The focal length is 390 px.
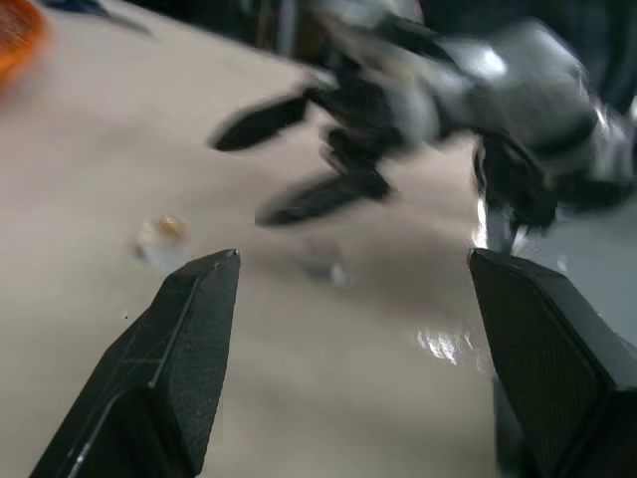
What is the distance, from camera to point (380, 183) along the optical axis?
0.861 feet

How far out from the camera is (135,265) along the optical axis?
281mm

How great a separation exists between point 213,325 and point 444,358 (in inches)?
10.05

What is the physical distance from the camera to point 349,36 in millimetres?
224

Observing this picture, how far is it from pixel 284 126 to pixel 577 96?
198mm

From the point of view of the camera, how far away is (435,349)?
0.298m

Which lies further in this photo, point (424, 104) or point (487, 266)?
point (424, 104)

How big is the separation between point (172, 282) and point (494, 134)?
26.1 cm

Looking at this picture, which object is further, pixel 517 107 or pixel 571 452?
pixel 517 107

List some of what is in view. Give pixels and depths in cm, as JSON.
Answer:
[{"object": "gold coin", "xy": [170, 226], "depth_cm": 31.3}]

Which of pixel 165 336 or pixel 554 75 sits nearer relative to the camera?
pixel 165 336

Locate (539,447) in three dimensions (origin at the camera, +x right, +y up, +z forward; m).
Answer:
(0.039, -0.037, 0.068)

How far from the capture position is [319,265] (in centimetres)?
32.5

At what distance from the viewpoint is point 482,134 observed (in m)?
0.276

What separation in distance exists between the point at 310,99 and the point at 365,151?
61mm

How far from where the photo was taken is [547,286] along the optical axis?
7.2 cm

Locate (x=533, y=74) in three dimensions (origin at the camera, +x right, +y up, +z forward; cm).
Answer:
(13.9, 10.7, 24.9)

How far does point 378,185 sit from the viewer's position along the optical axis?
0.261m
